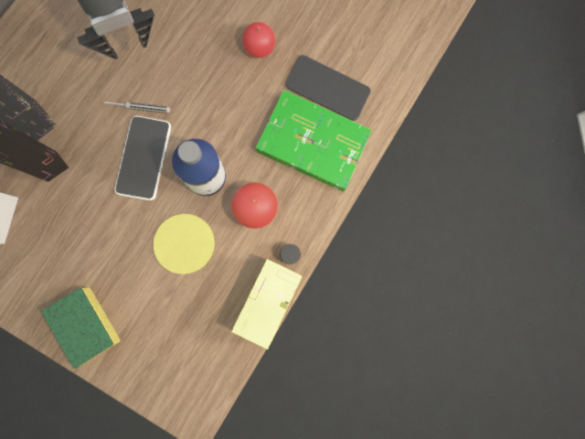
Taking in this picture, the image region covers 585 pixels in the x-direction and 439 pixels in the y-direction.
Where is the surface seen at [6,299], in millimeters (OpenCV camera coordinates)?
(-478, 134, 641)

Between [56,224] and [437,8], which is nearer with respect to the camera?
[56,224]

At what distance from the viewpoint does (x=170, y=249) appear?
0.665 metres

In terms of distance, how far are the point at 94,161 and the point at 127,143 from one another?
0.219 feet

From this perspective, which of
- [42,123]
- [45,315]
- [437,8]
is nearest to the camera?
[45,315]

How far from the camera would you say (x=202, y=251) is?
0.668 metres

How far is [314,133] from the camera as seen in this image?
68.5 centimetres

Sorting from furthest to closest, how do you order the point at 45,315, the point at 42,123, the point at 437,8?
the point at 437,8 → the point at 42,123 → the point at 45,315

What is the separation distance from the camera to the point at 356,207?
1466 millimetres

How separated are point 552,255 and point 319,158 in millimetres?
1290

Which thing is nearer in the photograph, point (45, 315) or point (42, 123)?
point (45, 315)

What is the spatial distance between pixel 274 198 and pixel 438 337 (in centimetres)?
108.3

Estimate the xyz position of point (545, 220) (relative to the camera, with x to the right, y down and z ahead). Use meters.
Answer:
(0.997, 0.005, 1.511)

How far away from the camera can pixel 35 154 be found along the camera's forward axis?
581 mm

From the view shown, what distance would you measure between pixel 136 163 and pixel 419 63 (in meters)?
0.564

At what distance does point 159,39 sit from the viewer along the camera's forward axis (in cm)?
71.5

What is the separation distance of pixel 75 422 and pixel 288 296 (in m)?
1.165

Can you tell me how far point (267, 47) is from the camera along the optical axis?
2.241ft

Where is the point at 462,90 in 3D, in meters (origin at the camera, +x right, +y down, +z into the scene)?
(0.693, -0.526, 1.557)

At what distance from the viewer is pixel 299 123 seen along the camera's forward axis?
0.685 metres

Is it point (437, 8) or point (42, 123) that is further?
point (437, 8)

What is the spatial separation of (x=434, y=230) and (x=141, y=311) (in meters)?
1.157

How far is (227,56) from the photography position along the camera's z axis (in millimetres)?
720
